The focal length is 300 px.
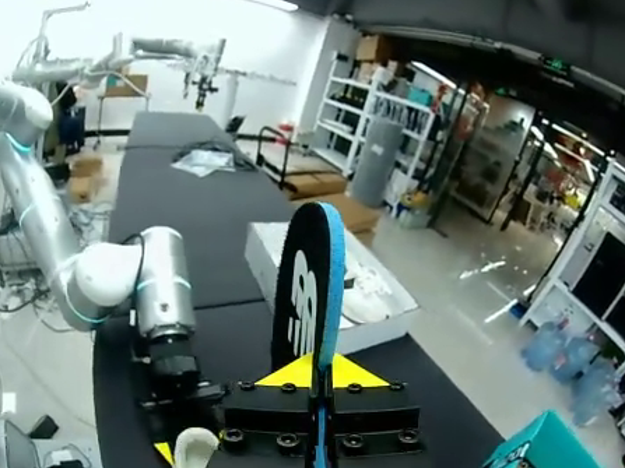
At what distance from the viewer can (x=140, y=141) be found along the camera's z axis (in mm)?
1459

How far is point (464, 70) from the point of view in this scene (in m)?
4.01

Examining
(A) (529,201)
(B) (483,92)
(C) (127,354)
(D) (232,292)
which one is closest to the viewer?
(C) (127,354)

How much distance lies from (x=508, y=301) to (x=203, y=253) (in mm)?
3055

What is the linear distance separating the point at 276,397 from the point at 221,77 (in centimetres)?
458.5

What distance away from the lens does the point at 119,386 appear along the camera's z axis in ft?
1.23

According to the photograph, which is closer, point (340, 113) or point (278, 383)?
point (278, 383)

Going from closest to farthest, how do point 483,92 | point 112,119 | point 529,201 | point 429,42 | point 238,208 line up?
point 238,208, point 483,92, point 112,119, point 429,42, point 529,201

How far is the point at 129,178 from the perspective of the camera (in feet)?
3.37

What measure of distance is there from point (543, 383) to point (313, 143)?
195.48 inches

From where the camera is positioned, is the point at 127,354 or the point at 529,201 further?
the point at 529,201

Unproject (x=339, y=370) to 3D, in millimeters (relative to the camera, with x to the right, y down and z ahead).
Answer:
(9, 48, 95)

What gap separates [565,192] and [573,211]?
437 millimetres

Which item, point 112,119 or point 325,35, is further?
point 325,35

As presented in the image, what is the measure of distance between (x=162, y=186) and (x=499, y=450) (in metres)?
1.30

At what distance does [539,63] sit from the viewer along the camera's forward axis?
88.94 inches

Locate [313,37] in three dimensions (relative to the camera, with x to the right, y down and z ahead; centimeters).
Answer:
(-1.1, -340.2, 428.7)

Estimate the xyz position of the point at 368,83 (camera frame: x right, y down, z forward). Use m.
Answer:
(0.858, -2.404, 4.205)

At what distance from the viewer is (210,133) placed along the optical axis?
1919mm

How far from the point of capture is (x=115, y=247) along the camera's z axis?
0.39 m

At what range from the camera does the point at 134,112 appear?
362.8 centimetres

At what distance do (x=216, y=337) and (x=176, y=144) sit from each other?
4.486ft

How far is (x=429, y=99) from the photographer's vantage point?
317.8cm
